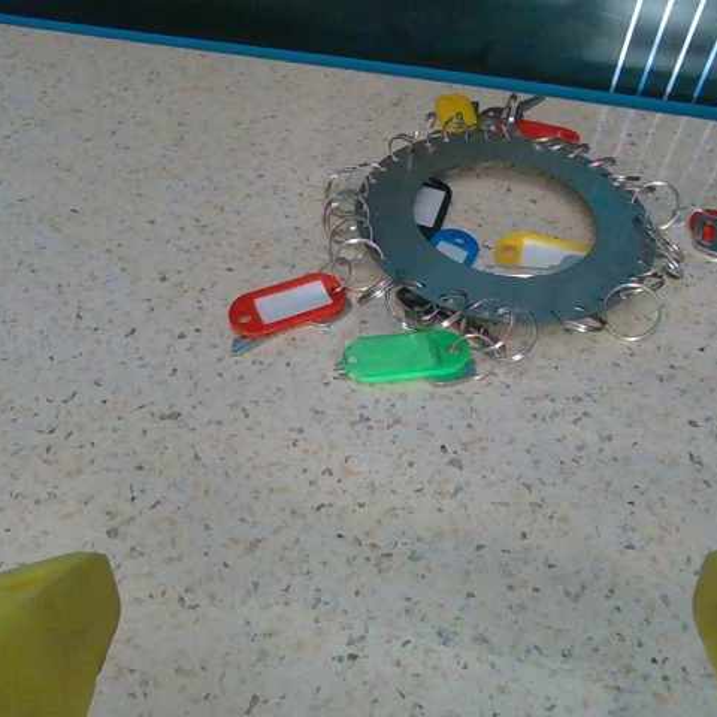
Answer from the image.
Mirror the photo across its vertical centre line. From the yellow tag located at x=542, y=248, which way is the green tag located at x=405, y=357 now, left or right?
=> right
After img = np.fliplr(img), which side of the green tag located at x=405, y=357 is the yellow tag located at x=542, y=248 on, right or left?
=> left
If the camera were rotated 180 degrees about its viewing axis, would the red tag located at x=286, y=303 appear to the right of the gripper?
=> yes
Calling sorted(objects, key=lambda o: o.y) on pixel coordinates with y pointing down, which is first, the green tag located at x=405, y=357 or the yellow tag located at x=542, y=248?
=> the yellow tag
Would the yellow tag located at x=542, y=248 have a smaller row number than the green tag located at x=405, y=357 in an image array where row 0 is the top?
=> yes
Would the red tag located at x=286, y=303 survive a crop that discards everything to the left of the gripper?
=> no
